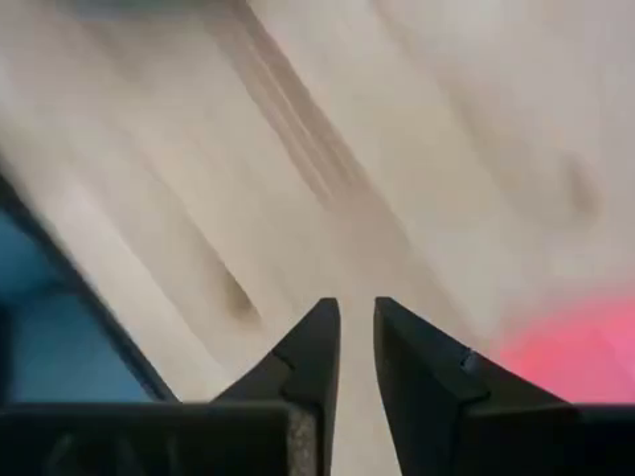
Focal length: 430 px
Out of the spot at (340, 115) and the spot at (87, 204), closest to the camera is the spot at (340, 115).
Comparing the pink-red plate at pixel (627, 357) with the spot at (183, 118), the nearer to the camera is the pink-red plate at pixel (627, 357).
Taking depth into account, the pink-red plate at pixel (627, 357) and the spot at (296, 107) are 198 mm apart.
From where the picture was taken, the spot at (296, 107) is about 218 mm away.
